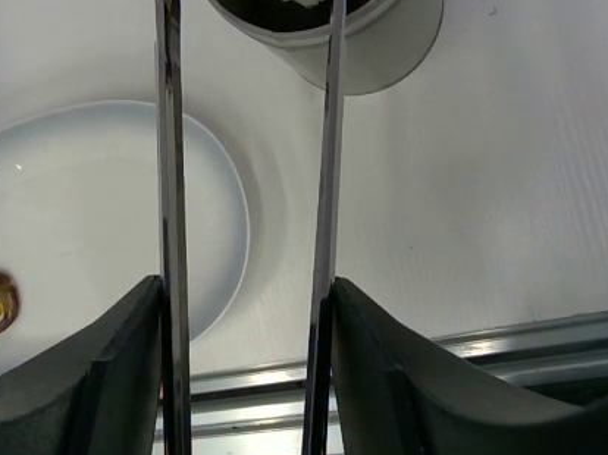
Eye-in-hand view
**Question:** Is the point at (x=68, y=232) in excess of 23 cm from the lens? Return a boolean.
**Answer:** true

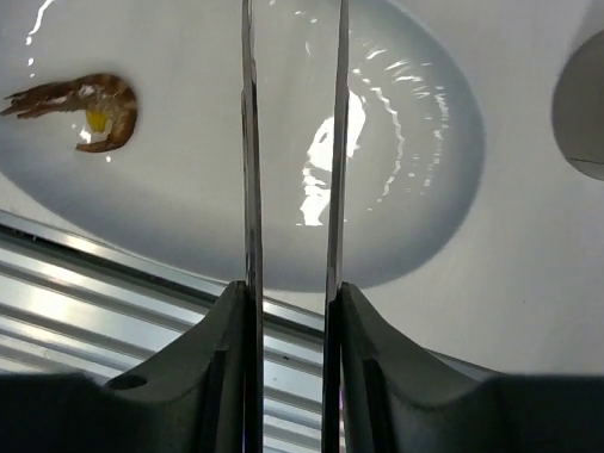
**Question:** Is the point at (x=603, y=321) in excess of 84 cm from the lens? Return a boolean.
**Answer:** false

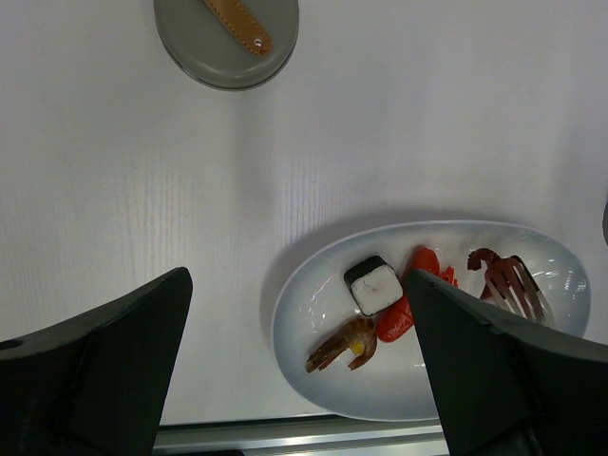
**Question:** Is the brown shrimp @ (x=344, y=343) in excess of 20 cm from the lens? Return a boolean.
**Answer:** true

